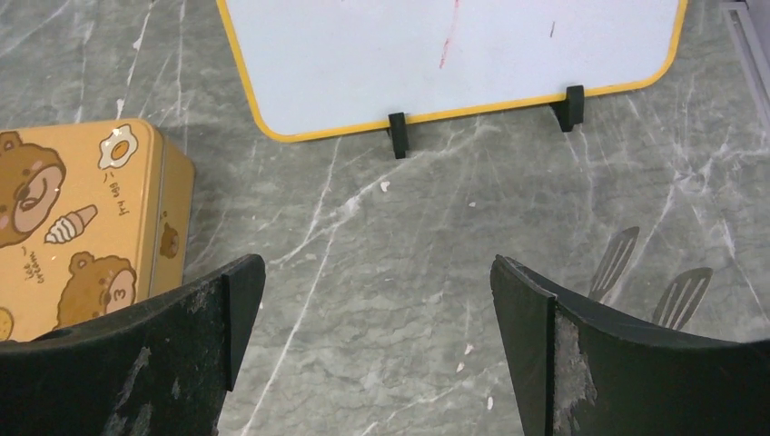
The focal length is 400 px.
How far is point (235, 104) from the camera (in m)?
0.377
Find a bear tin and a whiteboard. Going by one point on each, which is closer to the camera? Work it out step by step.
Bear tin: at (82, 218), depth ≈ 27.3 cm
Whiteboard: at (444, 54), depth ≈ 30.7 cm
Comparison: 27.3 < 30.7
Closer to the camera: bear tin
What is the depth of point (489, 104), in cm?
33.2
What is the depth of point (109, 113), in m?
0.379
